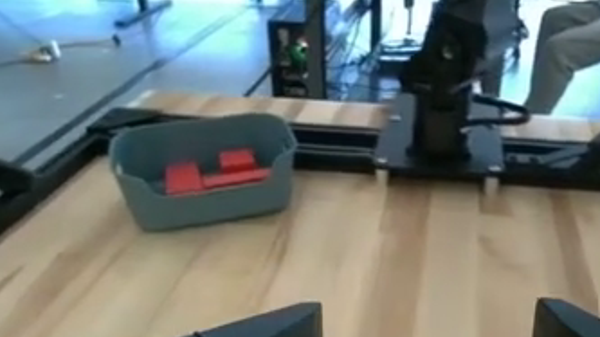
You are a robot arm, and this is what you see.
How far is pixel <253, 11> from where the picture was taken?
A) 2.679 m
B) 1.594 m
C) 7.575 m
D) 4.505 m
D)
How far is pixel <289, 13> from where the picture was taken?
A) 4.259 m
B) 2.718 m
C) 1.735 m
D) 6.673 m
B)
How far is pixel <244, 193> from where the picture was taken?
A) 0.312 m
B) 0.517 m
B)
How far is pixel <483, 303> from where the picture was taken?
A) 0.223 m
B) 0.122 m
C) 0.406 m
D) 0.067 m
C)
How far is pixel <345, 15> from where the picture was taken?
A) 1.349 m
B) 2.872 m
B)
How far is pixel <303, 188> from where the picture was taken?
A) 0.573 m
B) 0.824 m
A)
